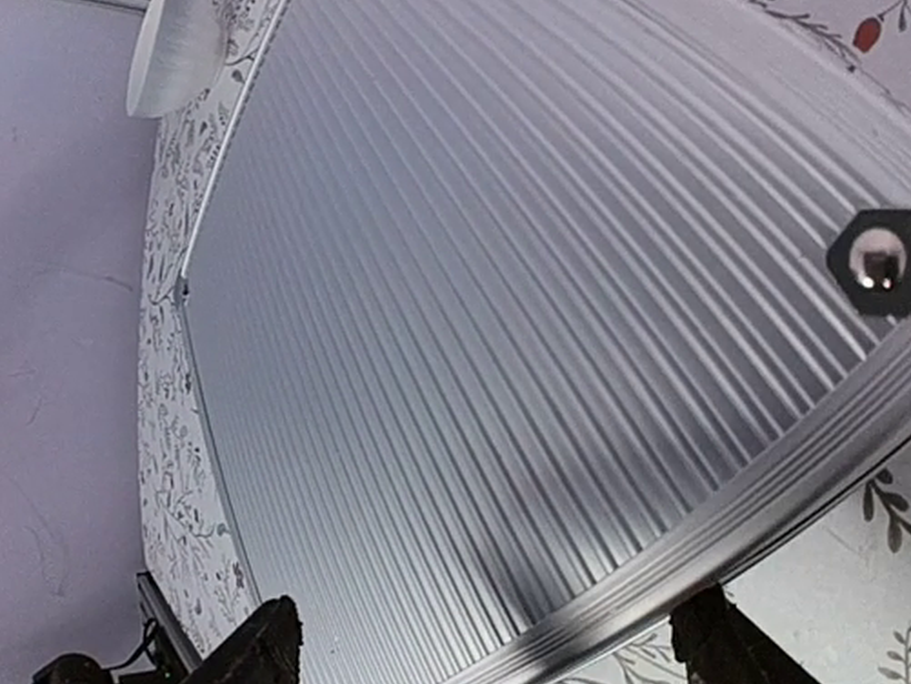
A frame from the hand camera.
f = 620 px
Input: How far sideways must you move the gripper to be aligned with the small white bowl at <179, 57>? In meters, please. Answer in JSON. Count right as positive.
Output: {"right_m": -0.224}
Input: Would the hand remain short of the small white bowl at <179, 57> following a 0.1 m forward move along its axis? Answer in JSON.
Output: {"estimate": true}
